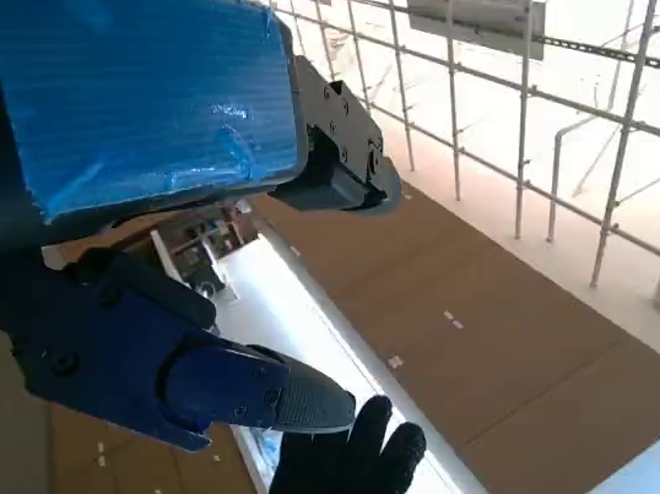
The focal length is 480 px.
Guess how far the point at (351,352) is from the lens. about 2.39 m
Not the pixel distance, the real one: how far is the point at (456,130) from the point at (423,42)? about 0.63 m
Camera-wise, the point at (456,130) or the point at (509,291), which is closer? the point at (509,291)
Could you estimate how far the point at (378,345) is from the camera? about 2.15 m
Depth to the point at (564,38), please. about 2.47 m
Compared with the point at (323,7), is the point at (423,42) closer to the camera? yes
